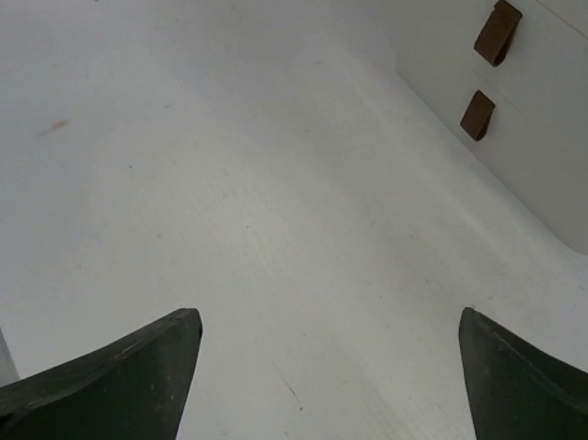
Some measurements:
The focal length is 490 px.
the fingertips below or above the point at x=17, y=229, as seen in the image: below
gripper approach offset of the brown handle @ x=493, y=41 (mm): 230
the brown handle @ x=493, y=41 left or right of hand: right
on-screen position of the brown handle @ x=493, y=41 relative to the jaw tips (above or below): above
